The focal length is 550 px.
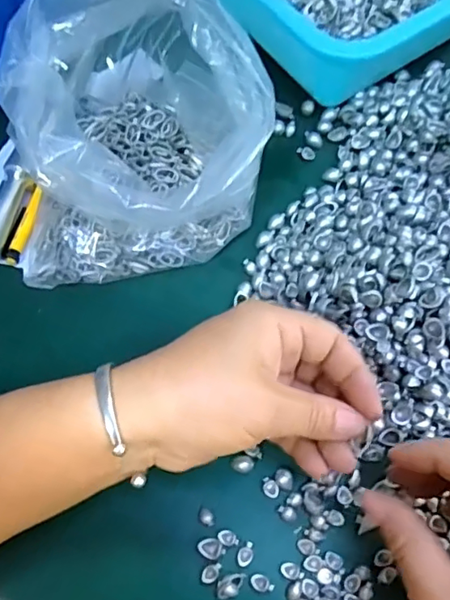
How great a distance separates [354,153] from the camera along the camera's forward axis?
37.9 centimetres

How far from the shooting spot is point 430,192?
1.163ft

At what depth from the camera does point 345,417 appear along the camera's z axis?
0.795 ft

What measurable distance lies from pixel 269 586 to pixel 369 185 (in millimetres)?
252

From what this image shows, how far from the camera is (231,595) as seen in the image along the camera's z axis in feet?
0.860

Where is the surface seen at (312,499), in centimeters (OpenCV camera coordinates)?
(4.7, 10.6, 28.2)

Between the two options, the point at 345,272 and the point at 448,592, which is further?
the point at 345,272

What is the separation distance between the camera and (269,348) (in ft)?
0.767

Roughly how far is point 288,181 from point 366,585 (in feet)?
0.832

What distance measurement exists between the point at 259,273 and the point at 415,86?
174 millimetres

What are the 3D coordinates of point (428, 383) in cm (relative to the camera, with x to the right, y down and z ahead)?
(10.8, 4.5, 29.1)

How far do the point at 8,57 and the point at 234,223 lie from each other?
0.512ft

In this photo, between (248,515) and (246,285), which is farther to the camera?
(246,285)

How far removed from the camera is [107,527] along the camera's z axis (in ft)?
0.902

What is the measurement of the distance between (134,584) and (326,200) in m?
0.256

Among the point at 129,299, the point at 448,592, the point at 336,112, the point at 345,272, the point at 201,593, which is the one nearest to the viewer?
the point at 448,592

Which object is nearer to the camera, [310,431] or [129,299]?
[310,431]

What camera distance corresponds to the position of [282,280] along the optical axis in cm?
33.7

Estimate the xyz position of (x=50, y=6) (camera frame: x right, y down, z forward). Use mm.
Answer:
(-99, -165, 324)

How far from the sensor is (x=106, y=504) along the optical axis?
0.916 ft

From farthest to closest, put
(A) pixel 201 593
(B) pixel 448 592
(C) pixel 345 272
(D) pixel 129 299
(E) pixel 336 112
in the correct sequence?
(E) pixel 336 112 > (D) pixel 129 299 > (C) pixel 345 272 > (A) pixel 201 593 > (B) pixel 448 592

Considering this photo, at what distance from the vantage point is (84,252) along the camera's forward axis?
0.335m

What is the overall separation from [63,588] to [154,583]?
0.156ft
